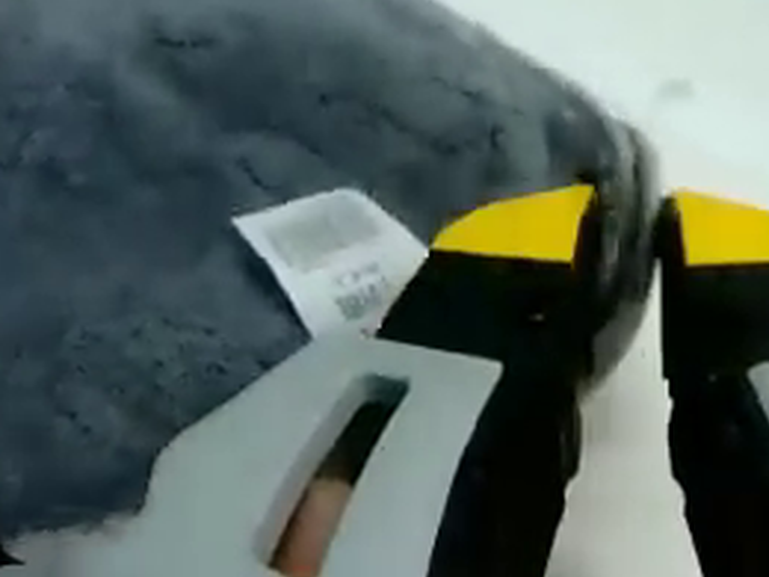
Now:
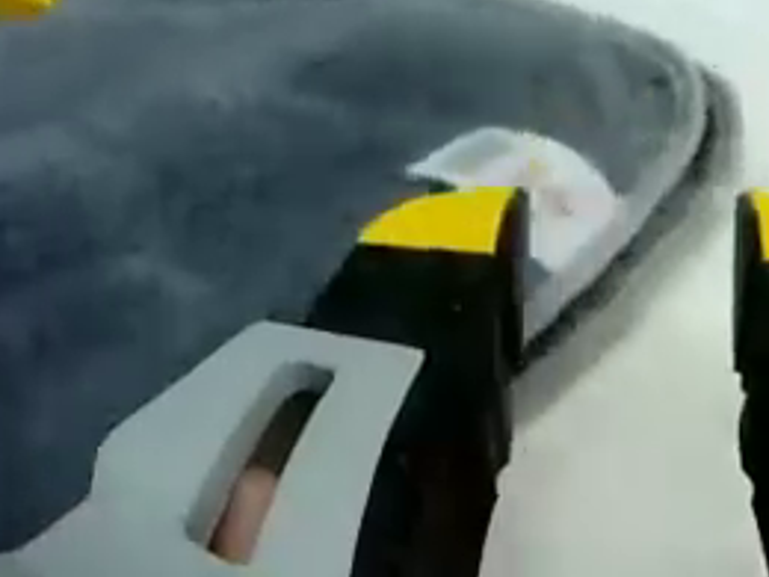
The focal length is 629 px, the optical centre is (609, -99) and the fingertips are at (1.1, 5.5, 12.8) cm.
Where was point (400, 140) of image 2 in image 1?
[246, 174]
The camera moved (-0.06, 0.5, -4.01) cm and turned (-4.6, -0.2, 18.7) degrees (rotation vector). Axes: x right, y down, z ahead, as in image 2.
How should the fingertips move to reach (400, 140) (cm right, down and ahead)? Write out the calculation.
Same point in image 1: (246, 174)
Lens distortion: too large to triangulate
Depth ≈ 17.5 cm
Right of the camera ≈ -6.4 cm
Down from the camera ≈ 7.3 cm
Offset = (right, down, depth) − fingertips = (-6.4, 7.3, 17.5) − (1.1, 5.5, 12.8) = (-7.5, 1.8, 4.7) cm
Would closing now pinch that exact spot? no
